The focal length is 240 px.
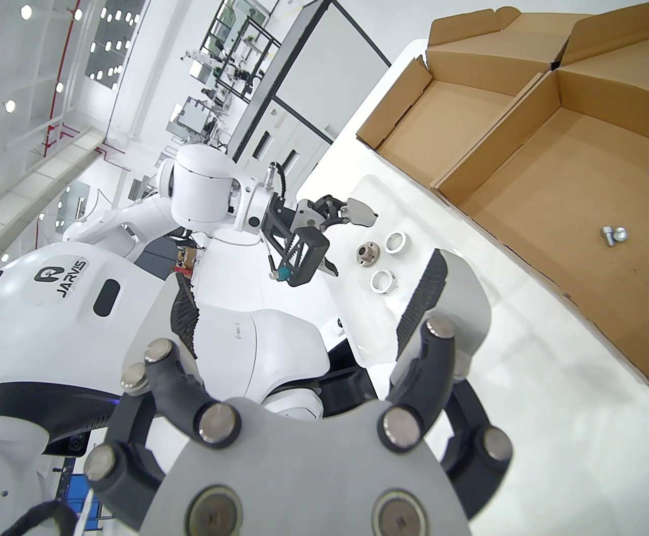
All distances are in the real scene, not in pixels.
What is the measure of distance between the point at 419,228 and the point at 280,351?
367mm

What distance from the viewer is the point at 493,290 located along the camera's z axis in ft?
1.043

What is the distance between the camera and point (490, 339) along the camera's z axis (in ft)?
0.992

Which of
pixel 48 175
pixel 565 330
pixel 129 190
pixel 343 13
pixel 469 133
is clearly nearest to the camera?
pixel 565 330

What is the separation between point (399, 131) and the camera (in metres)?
0.579

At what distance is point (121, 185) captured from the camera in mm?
5806

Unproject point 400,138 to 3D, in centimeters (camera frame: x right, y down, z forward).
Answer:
(21.8, -28.9, 56.7)

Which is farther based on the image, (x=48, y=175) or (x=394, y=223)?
(x=48, y=175)

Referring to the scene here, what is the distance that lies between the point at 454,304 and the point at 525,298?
311mm

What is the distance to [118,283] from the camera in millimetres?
383

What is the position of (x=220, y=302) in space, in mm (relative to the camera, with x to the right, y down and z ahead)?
(-1218, 588, 3335)

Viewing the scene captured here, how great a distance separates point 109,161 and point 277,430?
763.2cm

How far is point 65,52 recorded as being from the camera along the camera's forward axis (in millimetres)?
4195

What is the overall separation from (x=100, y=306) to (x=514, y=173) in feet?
2.092

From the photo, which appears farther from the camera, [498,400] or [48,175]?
[48,175]

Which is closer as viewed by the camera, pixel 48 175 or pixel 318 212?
pixel 318 212

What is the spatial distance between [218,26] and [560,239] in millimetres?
6652

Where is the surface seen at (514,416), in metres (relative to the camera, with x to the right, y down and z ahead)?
(0.238, 0.181, 0.255)

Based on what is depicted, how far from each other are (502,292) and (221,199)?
396mm

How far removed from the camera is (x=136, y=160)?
18.910 ft

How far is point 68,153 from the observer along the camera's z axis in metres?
5.000

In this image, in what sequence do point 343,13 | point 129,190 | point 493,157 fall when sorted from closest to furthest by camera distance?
1. point 493,157
2. point 343,13
3. point 129,190

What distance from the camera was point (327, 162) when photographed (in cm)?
83.2
